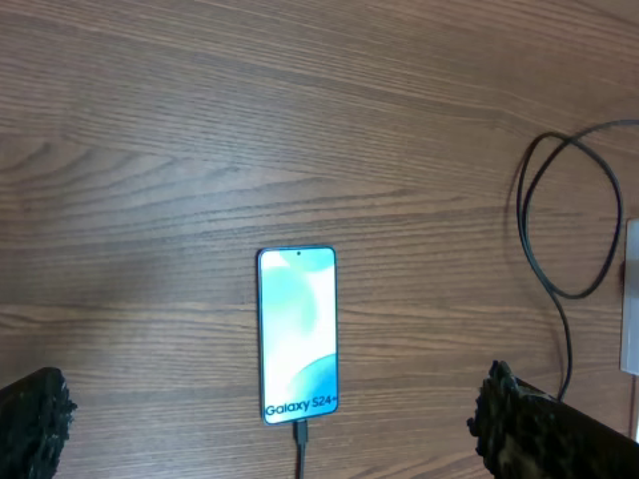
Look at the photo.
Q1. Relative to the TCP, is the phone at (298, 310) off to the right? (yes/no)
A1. Yes.

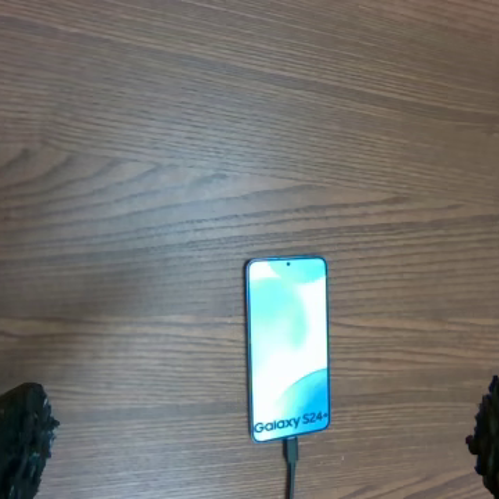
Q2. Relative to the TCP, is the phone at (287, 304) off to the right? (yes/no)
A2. Yes.

